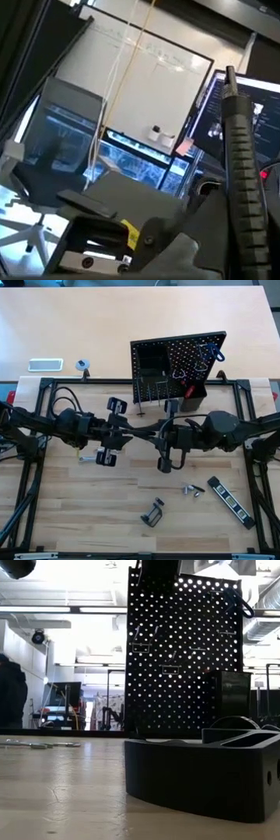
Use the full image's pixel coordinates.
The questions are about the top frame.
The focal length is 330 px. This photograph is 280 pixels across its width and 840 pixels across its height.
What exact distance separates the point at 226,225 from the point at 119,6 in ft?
10.68

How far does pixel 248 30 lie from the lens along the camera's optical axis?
119.40 inches

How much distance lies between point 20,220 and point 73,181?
39.8 centimetres

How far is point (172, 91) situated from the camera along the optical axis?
2.86 meters

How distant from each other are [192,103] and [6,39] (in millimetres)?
2423

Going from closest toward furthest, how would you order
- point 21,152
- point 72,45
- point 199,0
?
point 21,152 → point 72,45 → point 199,0

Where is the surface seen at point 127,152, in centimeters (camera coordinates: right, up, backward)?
(-8.6, -10.5, -287.0)

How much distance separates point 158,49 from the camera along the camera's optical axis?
2917mm

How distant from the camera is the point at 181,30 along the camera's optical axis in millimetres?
3030

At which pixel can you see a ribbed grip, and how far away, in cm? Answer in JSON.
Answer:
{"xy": [247, 232], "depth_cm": 7.9}

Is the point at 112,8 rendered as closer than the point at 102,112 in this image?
No

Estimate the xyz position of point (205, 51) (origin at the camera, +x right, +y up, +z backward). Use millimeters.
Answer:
(615, 829, -3004)

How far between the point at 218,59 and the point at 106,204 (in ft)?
7.61

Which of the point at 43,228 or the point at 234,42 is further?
the point at 234,42

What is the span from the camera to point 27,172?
226.6cm

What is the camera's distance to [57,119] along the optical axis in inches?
98.00

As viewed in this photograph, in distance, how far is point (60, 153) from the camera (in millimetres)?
2486

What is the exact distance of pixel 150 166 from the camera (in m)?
2.85
